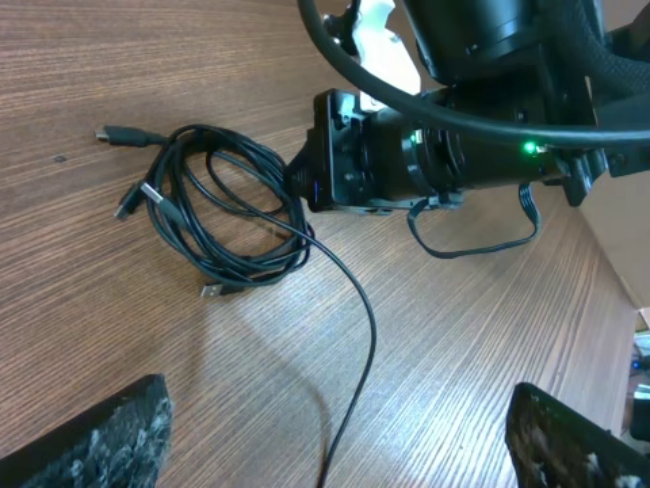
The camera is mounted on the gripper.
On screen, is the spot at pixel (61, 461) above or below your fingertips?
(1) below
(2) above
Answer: 1
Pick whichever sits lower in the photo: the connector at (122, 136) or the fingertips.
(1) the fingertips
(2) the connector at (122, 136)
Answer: 1
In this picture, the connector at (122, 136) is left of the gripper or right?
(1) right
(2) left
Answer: 2
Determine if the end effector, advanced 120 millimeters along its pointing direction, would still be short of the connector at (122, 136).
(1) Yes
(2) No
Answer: 1
